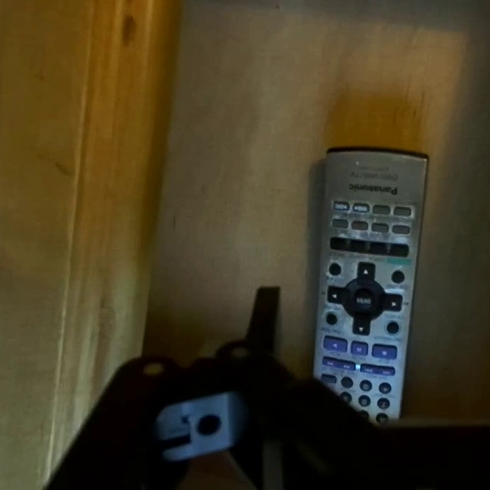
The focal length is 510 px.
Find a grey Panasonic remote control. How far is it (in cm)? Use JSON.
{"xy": [376, 177], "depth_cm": 25.0}
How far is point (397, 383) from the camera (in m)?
0.258
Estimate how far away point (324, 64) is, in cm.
27.6
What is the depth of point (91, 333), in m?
0.152
